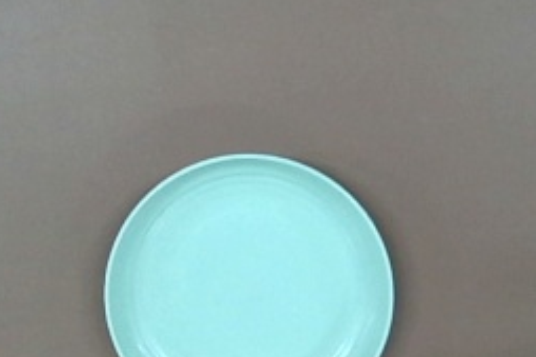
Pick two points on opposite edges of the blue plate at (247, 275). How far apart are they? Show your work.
Physical span: about 19.8 cm
Edge pixels: (106, 295), (393, 295)
Span in pixels = 393 - 106 = 287 px
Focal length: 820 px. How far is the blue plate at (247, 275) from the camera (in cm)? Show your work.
Depth = focal length * physical span / span in pixels = 820 * 19.8 / 287 = 56.6 cm
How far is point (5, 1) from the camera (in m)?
0.558
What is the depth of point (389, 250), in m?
0.580
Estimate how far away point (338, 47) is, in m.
0.558
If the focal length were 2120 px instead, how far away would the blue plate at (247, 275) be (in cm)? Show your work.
Depth = focal length * physical span / span in pixels = 2120 * 19.8 / 287 = 146.3 cm
